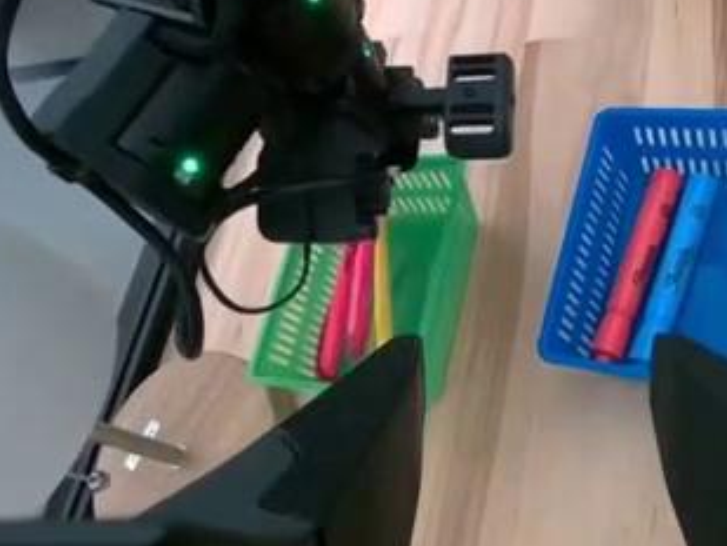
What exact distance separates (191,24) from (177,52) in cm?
1.6

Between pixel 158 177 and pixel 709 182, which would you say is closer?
pixel 158 177

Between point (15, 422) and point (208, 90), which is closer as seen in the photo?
point (208, 90)

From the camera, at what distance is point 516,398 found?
437 millimetres

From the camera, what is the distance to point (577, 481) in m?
0.40

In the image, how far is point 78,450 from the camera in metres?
0.35

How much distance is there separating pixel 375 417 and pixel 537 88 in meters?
0.48

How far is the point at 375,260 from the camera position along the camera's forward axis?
49.9cm

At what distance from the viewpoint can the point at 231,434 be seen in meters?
0.49

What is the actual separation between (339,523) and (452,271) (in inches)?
15.85

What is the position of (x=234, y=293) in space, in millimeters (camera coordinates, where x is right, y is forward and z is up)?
(-93, 581, -14)

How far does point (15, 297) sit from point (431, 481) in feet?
0.78

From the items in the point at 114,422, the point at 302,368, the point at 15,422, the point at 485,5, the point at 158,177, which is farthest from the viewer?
the point at 485,5

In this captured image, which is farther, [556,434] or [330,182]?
[556,434]

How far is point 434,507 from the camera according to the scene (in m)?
0.43

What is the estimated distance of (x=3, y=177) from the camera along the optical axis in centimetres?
259.4

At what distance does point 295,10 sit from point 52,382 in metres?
0.18

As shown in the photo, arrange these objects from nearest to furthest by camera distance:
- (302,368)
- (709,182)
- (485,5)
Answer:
(709,182)
(302,368)
(485,5)

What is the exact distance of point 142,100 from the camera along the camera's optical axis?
29.0cm

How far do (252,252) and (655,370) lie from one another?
0.51 metres

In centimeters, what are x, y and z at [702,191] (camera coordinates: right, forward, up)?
(19.2, 40.9, 4.6)

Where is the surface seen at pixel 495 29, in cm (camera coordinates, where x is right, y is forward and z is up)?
(10.2, 57.1, 18.7)

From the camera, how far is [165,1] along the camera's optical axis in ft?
0.91
